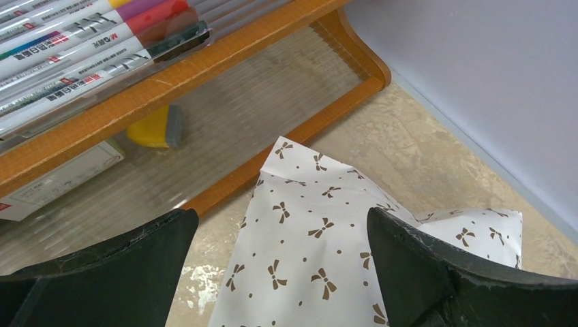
Under 20 cm from the camera, point (229, 189)? (Y/N)
N.

Need the farther of point (95, 110) and point (555, 152) from the camera.
Point (555, 152).

How much greater is the camera distance to point (468, 197) than to point (26, 162)?
19.3 cm.

Say which is more distant from the camera: point (459, 161) or point (247, 259).
Point (459, 161).

